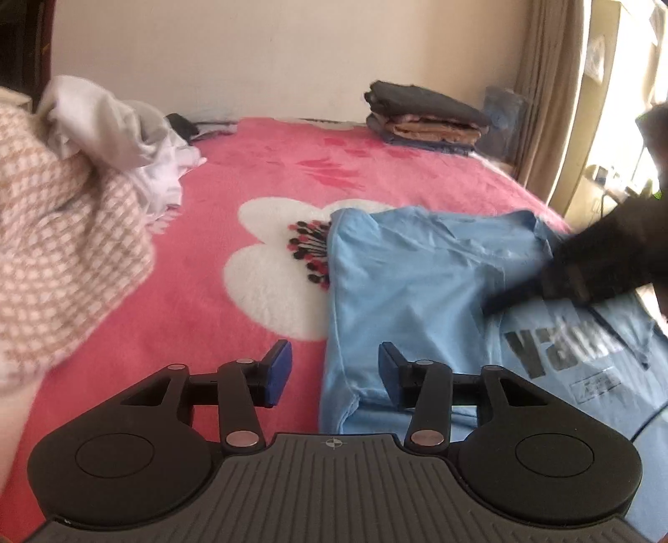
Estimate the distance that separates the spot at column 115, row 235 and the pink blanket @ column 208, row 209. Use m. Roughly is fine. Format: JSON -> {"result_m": 0.13}
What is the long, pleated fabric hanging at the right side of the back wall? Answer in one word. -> Curtain
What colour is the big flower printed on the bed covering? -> The big flower is white or cream, with a dark and red centre.
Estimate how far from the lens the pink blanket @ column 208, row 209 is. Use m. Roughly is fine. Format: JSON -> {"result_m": 0.31}
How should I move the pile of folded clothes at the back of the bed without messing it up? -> Support the pile from underneath and keep it level as you lift so the folds stay in place.
